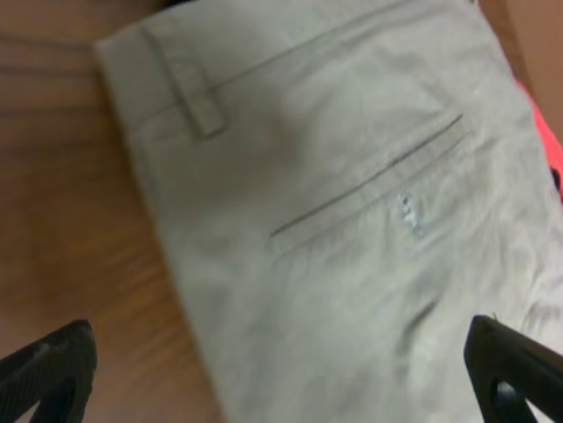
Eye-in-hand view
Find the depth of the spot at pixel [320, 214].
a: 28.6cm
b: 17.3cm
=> b
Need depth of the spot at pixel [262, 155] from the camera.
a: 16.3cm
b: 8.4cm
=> a
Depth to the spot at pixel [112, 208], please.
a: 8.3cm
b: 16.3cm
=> b
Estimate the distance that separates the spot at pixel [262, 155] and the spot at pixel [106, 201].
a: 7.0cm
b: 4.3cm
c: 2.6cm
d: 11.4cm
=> a
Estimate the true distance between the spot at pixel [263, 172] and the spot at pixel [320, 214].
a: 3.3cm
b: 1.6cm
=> a
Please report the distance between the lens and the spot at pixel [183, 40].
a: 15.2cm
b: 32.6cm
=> a
